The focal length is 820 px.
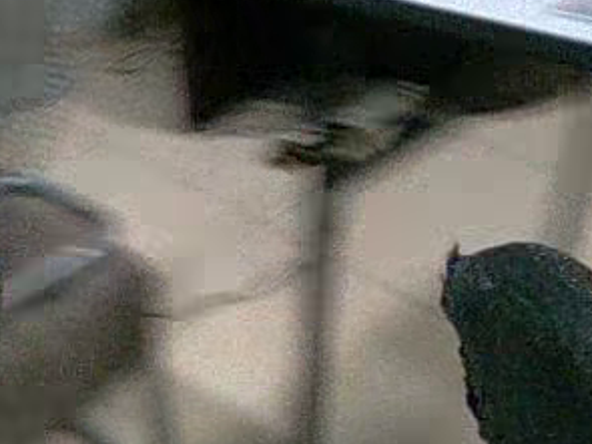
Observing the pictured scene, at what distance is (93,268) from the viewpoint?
787mm

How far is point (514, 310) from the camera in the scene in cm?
8.6

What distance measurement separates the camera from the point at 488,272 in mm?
90

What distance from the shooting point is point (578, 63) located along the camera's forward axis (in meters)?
0.50

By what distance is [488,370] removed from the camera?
96mm

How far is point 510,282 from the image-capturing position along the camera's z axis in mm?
88

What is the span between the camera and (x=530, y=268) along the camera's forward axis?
0.291ft

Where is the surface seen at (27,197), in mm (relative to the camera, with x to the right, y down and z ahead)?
(-300, -26, 883)

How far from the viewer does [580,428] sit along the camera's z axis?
8.2cm

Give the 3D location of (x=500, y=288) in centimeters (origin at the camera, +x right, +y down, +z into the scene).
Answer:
(2.1, 0.7, 8.8)

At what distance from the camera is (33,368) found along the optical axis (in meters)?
0.72

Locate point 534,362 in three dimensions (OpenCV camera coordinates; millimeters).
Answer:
(23, 14, 84)
